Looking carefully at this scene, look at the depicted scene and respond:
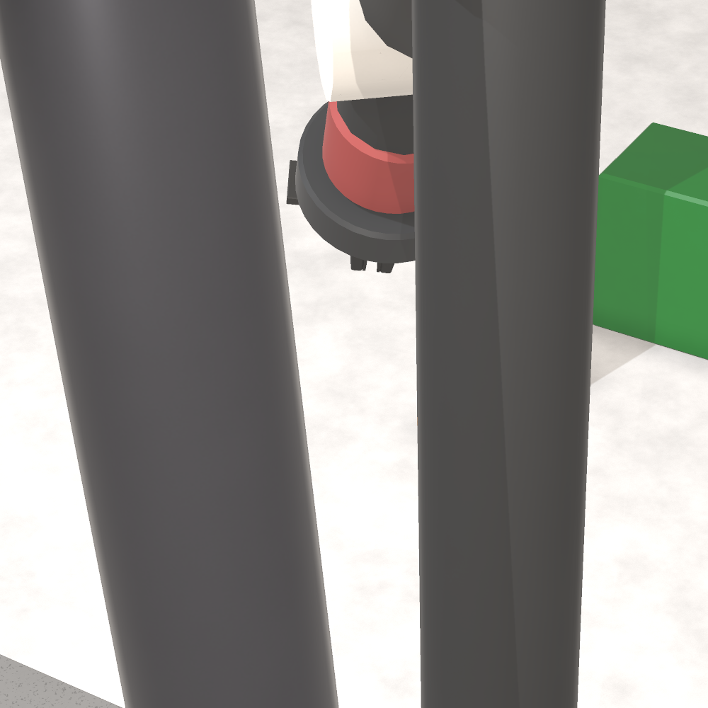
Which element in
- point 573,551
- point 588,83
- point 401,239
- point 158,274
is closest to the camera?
point 158,274

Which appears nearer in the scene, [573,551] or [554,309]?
[554,309]

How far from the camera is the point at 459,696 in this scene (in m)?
0.778

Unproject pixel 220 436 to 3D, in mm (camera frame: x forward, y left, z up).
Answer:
(513, 31, -19)

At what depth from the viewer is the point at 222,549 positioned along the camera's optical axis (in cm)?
53.1

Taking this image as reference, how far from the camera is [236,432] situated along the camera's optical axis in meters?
0.516

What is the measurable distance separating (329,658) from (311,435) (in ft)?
6.176

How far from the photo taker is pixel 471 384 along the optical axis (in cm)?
70.0

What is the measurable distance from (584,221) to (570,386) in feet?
0.197

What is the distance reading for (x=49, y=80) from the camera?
0.463 m

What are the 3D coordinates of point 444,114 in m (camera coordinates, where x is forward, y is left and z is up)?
(0.651, -0.027, 0.071)

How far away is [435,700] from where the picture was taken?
2.592 feet

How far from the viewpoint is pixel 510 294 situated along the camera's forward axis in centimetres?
67.8

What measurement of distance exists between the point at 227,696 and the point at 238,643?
0.018 metres

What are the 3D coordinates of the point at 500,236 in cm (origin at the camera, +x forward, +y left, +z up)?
(66.6, -4.4, 3.6)

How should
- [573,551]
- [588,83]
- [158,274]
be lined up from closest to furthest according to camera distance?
[158,274], [588,83], [573,551]

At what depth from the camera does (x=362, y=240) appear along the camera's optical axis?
3.222ft

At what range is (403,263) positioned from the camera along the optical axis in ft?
9.045

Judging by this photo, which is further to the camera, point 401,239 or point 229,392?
point 401,239

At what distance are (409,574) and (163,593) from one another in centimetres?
173.7

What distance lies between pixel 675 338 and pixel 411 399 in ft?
1.061

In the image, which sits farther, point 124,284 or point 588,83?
point 588,83
